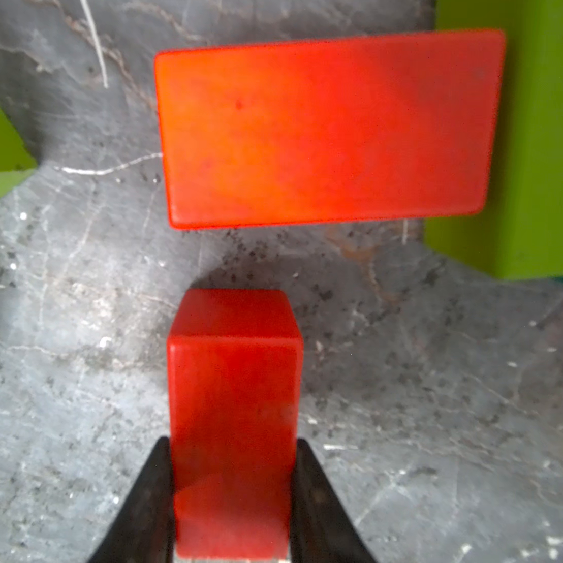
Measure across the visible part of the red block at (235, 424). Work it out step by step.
Real span: about 2.8 cm
Endpoints: (171, 423), (296, 425)
Span in pixels = sqrt((296 - 171)^2 + (425 - 423)^2) = 125 px
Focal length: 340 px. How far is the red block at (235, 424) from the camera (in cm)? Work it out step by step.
Depth = focal length * real span / span in pixels = 340 * 2.8 / 125 = 7.6 cm
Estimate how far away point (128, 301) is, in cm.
10.1
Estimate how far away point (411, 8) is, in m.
0.08
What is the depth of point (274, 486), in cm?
8.1
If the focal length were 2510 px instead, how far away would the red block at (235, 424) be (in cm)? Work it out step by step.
Depth = focal length * real span / span in pixels = 2510 * 2.8 / 125 = 56.2 cm
